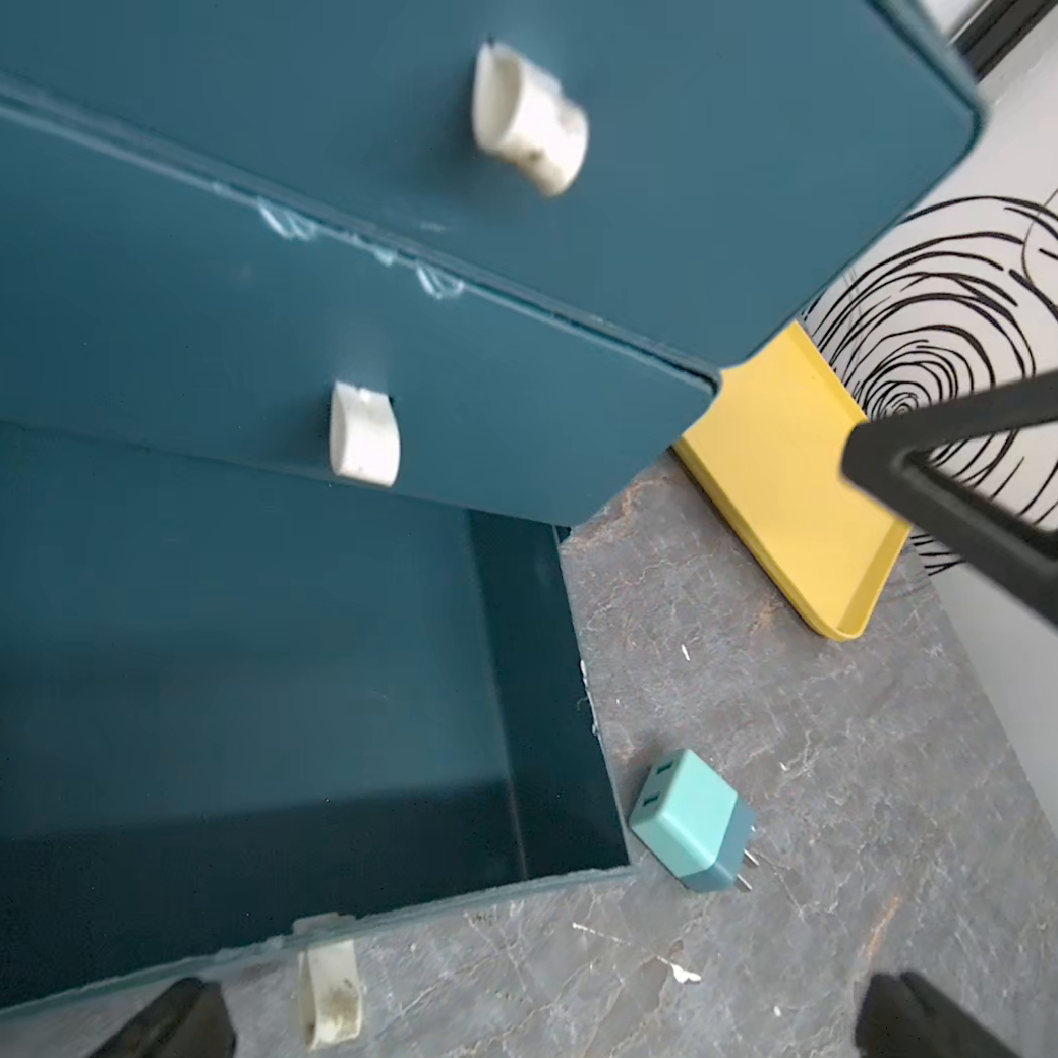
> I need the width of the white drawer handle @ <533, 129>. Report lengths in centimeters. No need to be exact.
2
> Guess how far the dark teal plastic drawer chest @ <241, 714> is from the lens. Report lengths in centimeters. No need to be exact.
23
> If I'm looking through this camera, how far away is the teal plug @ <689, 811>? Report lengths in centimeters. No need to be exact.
29
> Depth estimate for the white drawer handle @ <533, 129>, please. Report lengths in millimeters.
104
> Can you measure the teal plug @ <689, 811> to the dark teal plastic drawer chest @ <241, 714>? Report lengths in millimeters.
181
